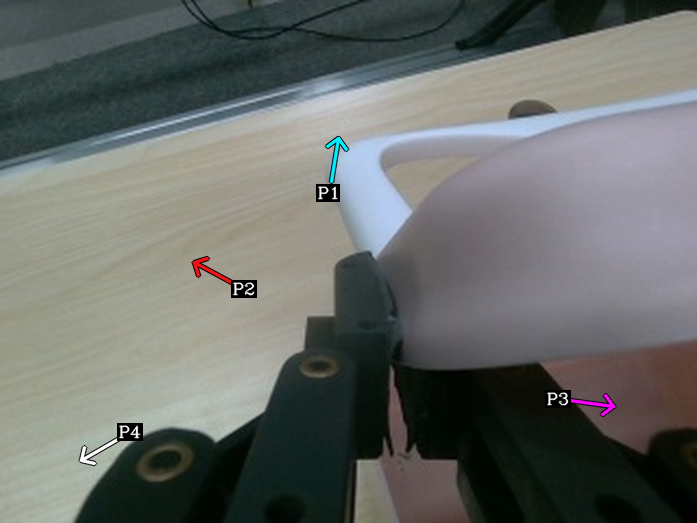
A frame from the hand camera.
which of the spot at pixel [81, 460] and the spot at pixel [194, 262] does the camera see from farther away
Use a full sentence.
Between the spot at pixel [81, 460] and the spot at pixel [194, 262], the one lying at greater depth is the spot at pixel [194, 262].
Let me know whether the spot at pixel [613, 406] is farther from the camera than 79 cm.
no
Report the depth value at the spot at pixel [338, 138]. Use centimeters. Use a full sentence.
Seen from the camera, the spot at pixel [338, 138] lies at a depth of 40.7 cm.
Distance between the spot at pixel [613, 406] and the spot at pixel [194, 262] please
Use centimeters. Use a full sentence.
distance from the spot at pixel [613, 406] to the spot at pixel [194, 262] is roughly 30.9 cm
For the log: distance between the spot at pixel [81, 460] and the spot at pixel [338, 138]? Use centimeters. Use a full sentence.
The real-world distance between the spot at pixel [81, 460] and the spot at pixel [338, 138] is approximately 30.3 cm.
